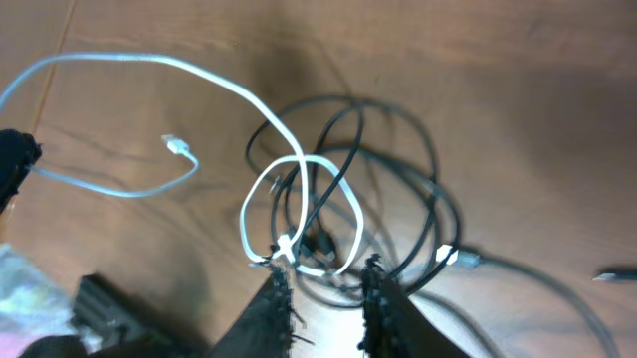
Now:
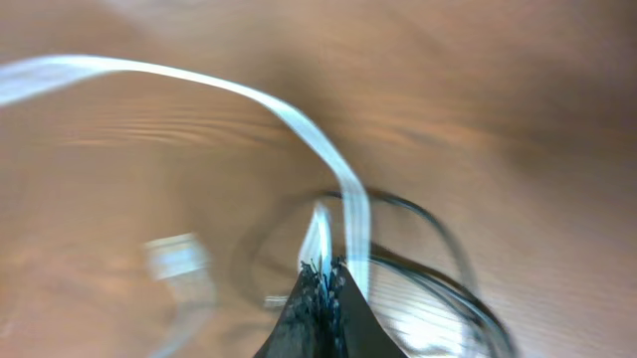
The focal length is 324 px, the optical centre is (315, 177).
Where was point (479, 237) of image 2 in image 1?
[449, 137]
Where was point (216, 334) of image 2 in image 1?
[217, 211]
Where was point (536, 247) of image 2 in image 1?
[492, 146]
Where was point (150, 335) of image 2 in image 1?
[157, 212]
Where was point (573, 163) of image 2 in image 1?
[534, 83]
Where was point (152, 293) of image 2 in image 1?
[161, 178]
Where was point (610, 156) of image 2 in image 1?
[562, 79]
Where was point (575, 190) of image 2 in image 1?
[530, 104]
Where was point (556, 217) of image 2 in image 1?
[511, 124]
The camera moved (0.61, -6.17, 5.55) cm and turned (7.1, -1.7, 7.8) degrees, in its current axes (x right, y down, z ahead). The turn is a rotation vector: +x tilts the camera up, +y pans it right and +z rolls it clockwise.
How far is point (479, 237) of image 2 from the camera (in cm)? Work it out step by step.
Match in image 1: (449, 137)
Lens distortion: small
With the camera's turn undone = (449, 137) rotated by (-7.1, 1.7, -7.8) degrees = (455, 159)
Disparity in y = 159 - 237 = -78 px
Pixels from centre = 159 - 177 = -18 px
Depth = (focal length * move down - pixels from centre * move ahead) / disparity = (324 * (-6.17) - (-18) * 5.55) / (-78) = (-1999.08 - (-99.9)) / (-78) = -1899.18 / (-78) = 24.3 cm
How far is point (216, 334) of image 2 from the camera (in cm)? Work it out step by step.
Match in image 1: (217, 211)
Lens distortion: small
With the camera's turn undone = (217, 211) rotated by (-7.1, 1.7, -7.8) degrees = (234, 264)
Disparity in y = 264 - 334 = -70 px
Pixels from centre = 264 - 177 = 87 px
Depth = (focal length * move down - pixels from centre * move ahead) / disparity = (324 * (-6.17) - 87 * 5.55) / (-70) = (-1999.08 - 482.85) / (-70) = -2481.93 / (-70) = 35.5 cm
